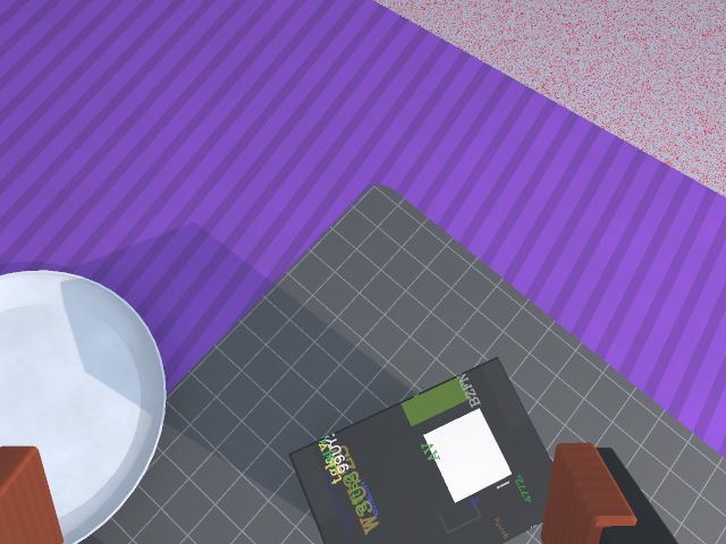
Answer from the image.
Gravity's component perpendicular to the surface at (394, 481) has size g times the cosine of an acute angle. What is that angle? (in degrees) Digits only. 0
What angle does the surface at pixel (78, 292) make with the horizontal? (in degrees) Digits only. 29
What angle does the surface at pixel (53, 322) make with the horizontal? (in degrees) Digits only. 0
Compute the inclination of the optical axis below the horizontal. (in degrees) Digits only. 72
